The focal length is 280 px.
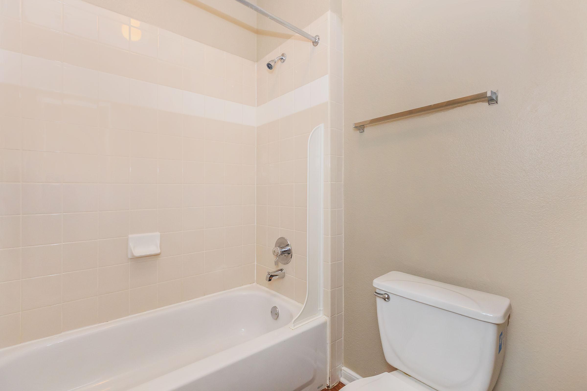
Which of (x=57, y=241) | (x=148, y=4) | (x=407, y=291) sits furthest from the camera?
(x=148, y=4)

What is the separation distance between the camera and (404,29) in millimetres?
1353

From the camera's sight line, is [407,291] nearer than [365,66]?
Yes

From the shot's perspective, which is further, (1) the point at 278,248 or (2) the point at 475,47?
(1) the point at 278,248

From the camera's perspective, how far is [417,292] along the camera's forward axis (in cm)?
109

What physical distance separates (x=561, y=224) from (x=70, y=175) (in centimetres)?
207

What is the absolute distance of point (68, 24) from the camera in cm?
137

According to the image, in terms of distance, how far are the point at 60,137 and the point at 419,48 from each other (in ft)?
5.85

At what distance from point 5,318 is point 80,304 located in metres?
0.27

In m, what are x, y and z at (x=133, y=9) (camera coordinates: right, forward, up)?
(-0.90, 1.56, 1.05)

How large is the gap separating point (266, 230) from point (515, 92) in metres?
1.55

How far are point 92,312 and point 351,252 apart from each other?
1.43 metres

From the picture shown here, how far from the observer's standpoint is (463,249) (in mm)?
1151

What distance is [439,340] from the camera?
103 cm

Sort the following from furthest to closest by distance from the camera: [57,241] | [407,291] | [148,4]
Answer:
[148,4], [57,241], [407,291]

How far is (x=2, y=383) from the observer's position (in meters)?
1.17

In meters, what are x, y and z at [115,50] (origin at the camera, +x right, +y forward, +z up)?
(-0.96, 1.50, 0.79)

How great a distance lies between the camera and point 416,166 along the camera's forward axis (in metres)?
1.29

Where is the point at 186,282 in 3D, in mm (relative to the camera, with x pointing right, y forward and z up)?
(-683, 1761, -557)

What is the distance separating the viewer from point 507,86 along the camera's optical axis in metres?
1.03

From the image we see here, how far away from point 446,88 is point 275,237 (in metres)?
1.31

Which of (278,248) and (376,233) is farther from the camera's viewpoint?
(278,248)

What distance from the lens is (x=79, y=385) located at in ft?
4.46
